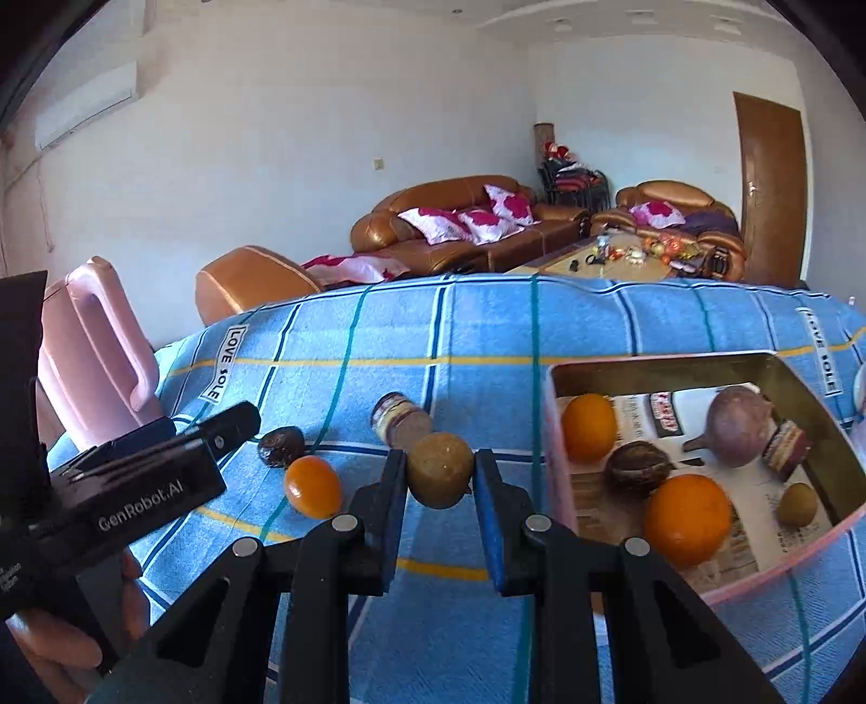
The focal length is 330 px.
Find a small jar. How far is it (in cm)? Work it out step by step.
Pixel: (399, 419)
Edge pixels: (380, 441), (417, 404)
Size in the image = √((417 - 380)² + (441 - 404)²) = 52 px
Physical size ≈ 3.3 cm
Distance = focal length · physical size / size in the image = 330 · 3.3 / 52 = 20.9 cm
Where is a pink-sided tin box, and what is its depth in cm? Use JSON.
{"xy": [557, 433], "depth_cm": 14.5}
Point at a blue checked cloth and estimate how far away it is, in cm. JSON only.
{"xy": [477, 336], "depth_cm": 25.7}
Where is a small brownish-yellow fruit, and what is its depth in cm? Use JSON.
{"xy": [440, 468], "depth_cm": 10.7}
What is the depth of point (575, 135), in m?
3.012
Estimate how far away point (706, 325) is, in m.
0.209
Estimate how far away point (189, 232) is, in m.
1.505
